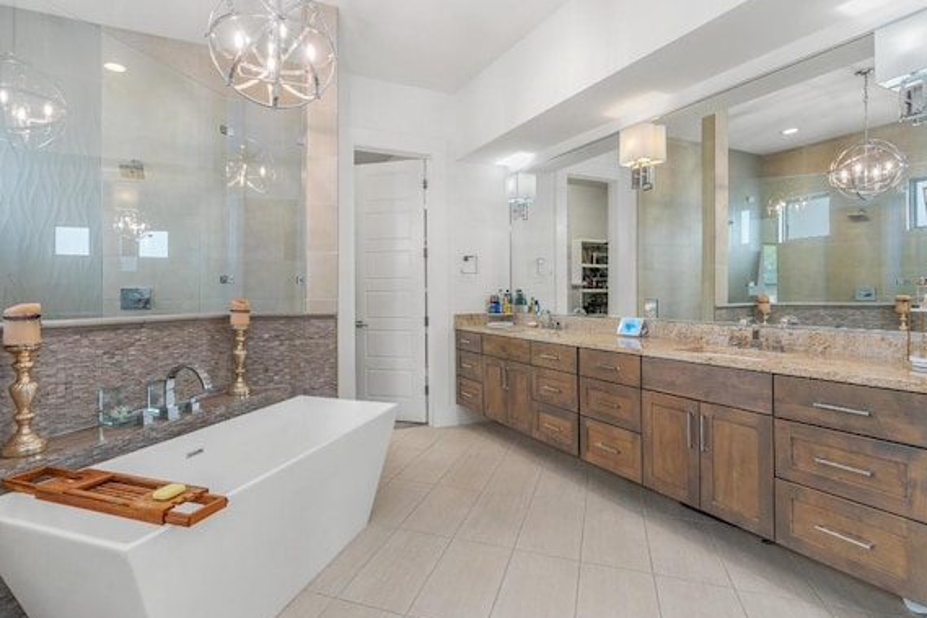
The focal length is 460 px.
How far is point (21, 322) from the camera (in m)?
1.65
